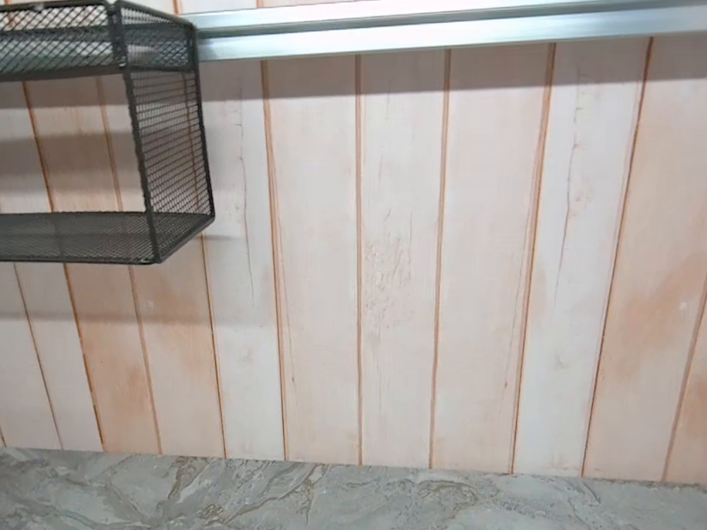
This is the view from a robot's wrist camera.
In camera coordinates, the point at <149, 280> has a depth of 0.486 m.
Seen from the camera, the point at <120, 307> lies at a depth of 0.496 m.
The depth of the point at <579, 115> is 0.424 m.
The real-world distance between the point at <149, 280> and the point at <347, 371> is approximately 0.208 m.
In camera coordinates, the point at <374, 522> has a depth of 0.452 m.
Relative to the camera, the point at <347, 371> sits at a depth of 0.498 m.
